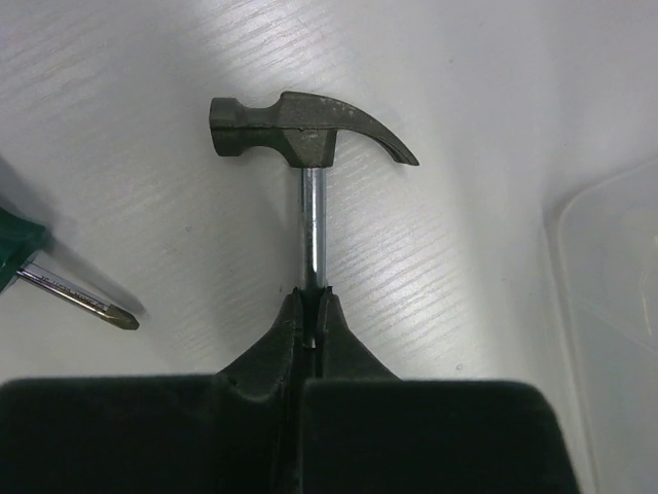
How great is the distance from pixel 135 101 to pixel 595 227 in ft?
0.570

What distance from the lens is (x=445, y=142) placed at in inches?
5.58

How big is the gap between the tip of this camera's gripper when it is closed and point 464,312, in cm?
6.1

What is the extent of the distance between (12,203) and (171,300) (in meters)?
0.058

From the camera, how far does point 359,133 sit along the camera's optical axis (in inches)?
5.39

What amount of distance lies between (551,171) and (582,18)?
5.2cm

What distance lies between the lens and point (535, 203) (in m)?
0.153

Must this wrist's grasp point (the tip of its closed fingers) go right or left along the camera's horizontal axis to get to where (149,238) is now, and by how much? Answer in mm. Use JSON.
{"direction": "left", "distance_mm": 56}

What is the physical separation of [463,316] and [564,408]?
0.073 meters

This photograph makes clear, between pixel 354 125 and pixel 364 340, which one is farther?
pixel 364 340

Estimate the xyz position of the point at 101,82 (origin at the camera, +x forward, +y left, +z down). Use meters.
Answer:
(0.122, 0.071, -0.051)

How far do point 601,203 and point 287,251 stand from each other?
0.123m

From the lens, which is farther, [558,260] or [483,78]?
[558,260]

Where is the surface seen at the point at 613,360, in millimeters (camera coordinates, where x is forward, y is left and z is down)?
(178, -126, 50)

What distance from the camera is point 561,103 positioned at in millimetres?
143

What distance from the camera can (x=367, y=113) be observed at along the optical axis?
0.135 meters

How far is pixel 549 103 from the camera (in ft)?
0.468

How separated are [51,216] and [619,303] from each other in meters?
0.220

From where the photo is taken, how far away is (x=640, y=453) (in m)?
0.196

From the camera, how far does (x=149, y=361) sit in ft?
0.491

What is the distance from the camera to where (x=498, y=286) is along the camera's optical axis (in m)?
0.161

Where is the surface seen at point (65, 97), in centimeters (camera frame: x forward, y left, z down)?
(12.2, 8.2, -4.6)

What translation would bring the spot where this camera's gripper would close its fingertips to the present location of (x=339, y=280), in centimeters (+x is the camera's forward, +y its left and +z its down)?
(0.2, -0.9, -0.8)

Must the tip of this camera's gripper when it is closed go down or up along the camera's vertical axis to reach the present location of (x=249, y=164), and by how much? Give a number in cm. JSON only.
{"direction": "up", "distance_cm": 4.8}
